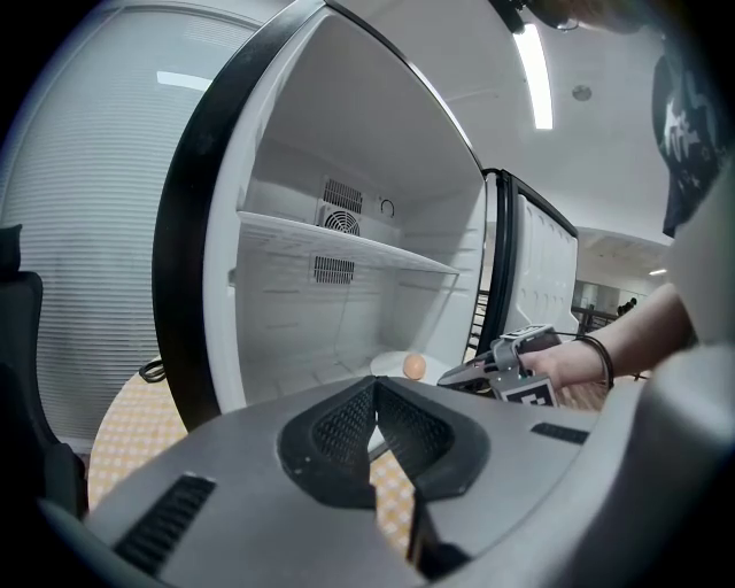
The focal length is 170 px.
Q: How far back from the lens is the spot at pixel x=340, y=311?
a. 0.36 m
b. 0.22 m
c. 0.14 m
A: a. 0.36 m
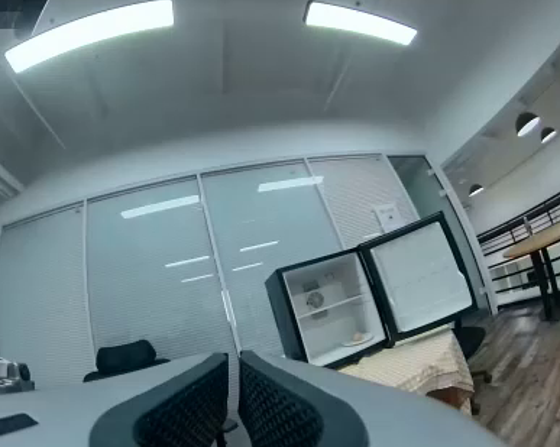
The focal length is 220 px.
Q: How far back from the lens is the spot at pixel x=145, y=233?
a. 3.27 m
b. 1.60 m
c. 6.72 m
d. 0.78 m
A: b. 1.60 m
